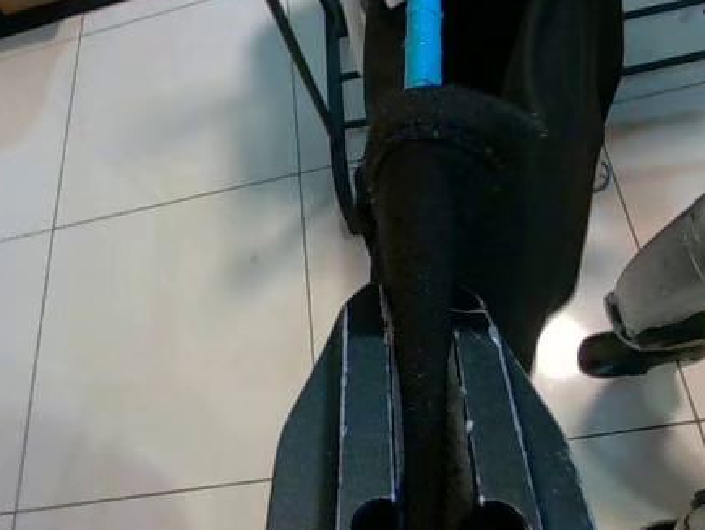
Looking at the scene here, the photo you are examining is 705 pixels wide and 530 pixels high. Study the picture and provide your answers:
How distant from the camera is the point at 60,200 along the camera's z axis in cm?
135.1

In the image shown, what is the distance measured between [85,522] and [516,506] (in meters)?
1.08

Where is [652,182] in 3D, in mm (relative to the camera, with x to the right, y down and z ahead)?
(447, -124, 965)

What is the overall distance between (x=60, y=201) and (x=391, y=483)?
4.686 ft

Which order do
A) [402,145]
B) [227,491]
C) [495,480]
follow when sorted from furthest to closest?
[227,491] → [402,145] → [495,480]

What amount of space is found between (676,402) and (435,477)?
0.89 metres

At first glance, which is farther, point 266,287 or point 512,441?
point 266,287

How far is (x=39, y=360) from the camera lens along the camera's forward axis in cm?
118.0

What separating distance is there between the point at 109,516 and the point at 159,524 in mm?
82

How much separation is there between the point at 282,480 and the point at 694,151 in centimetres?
104.7

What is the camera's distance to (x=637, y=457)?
840mm

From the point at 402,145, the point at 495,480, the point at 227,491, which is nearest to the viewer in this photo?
the point at 495,480

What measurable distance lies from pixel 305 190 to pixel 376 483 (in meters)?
1.12

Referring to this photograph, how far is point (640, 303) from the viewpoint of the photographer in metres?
0.63

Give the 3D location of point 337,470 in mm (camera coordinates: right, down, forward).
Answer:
(-2, 22, 71)

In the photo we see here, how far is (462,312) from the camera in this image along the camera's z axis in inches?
3.34

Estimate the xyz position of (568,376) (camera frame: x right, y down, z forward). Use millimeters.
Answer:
(294, 152, 905)

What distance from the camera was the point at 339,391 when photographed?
7.6cm

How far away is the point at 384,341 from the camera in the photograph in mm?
81

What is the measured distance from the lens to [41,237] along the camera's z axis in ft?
4.33

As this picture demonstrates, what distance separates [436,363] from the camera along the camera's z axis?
0.264 feet

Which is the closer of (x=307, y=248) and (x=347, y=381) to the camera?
(x=347, y=381)
